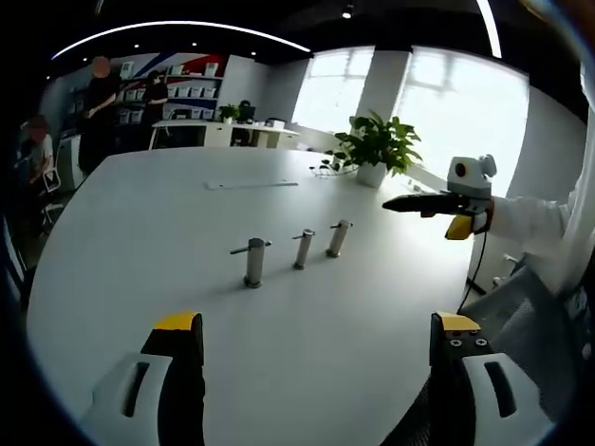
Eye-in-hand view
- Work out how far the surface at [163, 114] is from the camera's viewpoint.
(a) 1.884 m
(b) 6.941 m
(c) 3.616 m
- (c)
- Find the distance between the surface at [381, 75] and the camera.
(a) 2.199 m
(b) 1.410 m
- (a)
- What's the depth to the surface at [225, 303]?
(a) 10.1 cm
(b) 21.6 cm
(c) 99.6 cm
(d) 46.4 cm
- (b)
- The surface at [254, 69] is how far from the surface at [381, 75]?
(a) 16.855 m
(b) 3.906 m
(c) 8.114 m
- (b)
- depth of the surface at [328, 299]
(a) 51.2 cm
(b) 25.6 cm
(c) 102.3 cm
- (b)
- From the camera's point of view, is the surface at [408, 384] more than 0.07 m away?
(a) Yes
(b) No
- (a)
